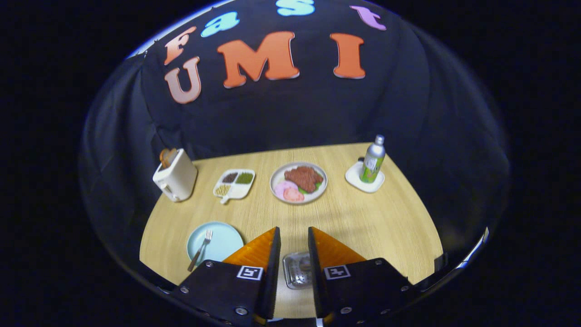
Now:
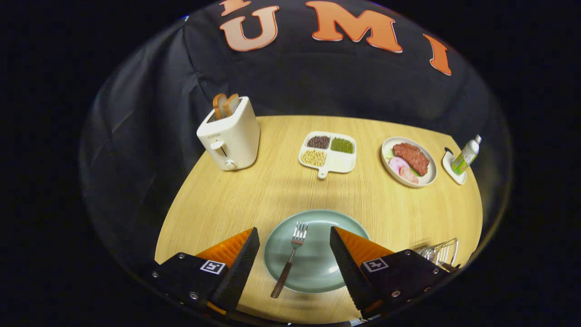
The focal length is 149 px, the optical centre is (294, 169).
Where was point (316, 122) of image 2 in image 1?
[235, 161]
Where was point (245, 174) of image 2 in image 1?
[185, 203]
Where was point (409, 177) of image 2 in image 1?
[292, 196]
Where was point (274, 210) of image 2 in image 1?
[197, 225]
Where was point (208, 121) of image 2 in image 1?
[159, 169]
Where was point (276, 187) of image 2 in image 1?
[200, 211]
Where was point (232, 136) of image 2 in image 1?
[171, 180]
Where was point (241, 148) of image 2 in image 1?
[179, 187]
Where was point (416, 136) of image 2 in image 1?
[323, 155]
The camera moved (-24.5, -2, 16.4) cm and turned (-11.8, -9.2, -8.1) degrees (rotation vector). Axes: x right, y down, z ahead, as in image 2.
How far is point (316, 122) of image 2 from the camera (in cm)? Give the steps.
Match in image 1: (235, 161)
Lens distortion: too large to triangulate
Estimated depth ~ 55.4 cm
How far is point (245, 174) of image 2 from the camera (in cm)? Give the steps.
Match in image 1: (185, 203)
Lens distortion: too large to triangulate
Estimated depth ~ 40.6 cm
